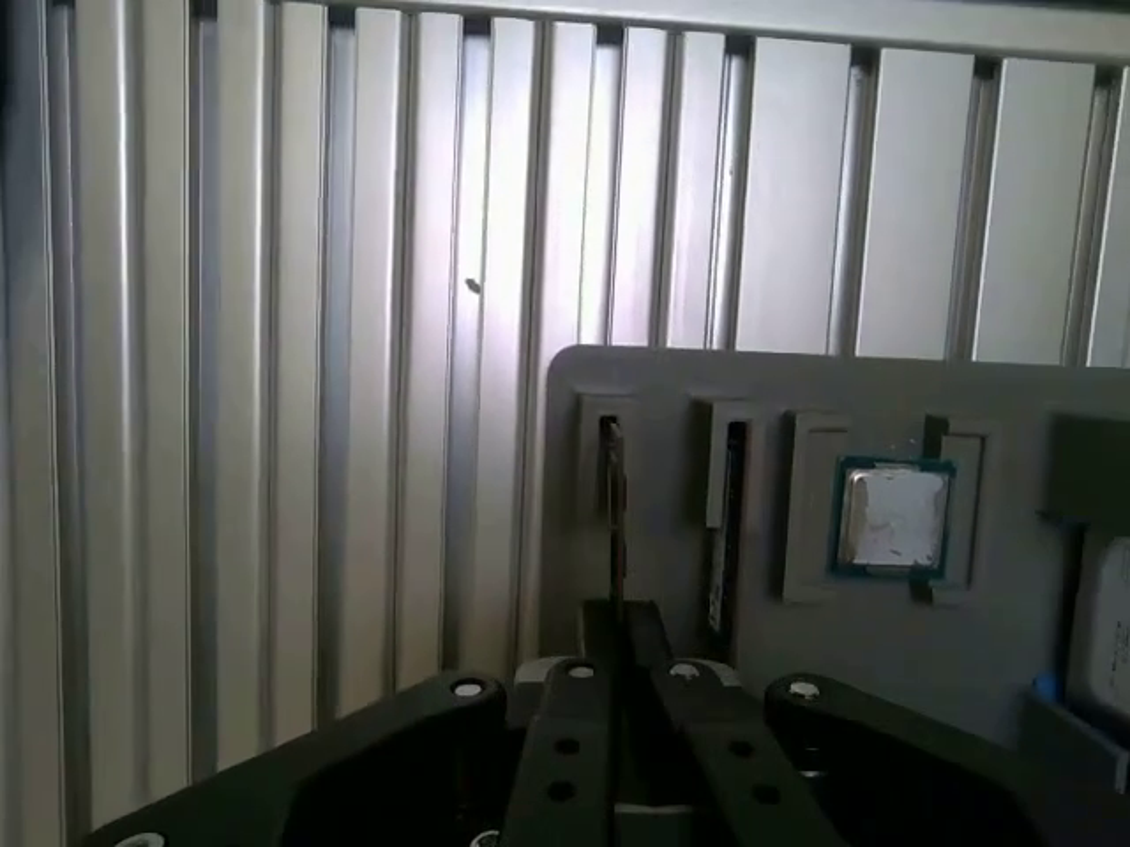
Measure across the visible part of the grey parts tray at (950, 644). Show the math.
Physical span ≈ 17.0 cm
Edge pixels: (545, 531), (1070, 555)
Span in the image = sqrt((1070 - 545)^2 + (555 - 531)^2) = 526 px
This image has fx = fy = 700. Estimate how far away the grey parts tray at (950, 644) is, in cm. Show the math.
Distance = focal length * physical span / span in the image = 700 * 17.0 / 526 = 22.6 cm
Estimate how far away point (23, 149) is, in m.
0.203
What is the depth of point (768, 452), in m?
0.212
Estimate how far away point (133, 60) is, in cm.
20.2
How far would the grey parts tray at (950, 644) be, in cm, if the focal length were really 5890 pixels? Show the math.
Distance = focal length * physical span / span in the image = 5890 * 17.0 / 526 = 190.4 cm
